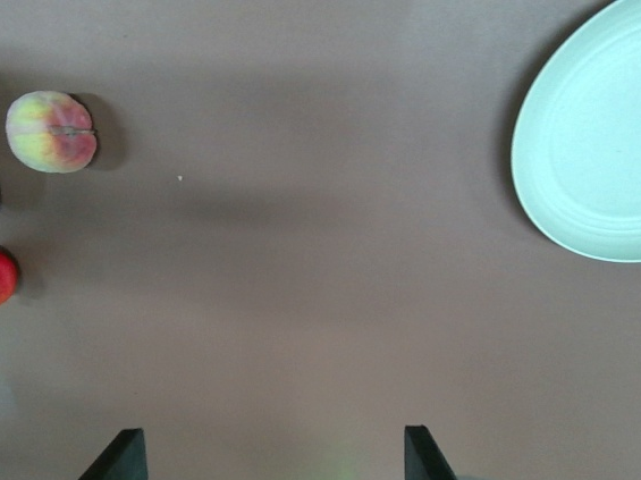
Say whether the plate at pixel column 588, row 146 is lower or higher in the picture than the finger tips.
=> Higher.
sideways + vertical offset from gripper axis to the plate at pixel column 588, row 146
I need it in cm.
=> Right 26.0cm, up 14.5cm.
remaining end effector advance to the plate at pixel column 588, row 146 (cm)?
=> About 23.1cm.
